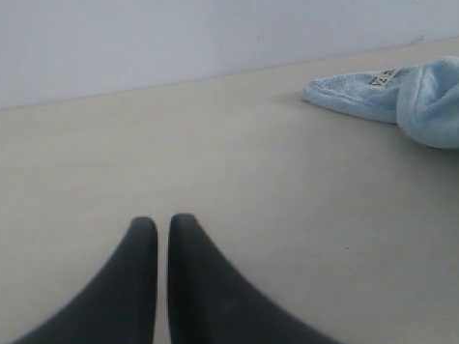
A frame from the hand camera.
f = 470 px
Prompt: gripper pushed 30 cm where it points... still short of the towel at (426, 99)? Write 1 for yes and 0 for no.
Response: 1

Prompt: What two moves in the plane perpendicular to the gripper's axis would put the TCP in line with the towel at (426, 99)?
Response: Right: 25.7 cm; down: 5.0 cm.

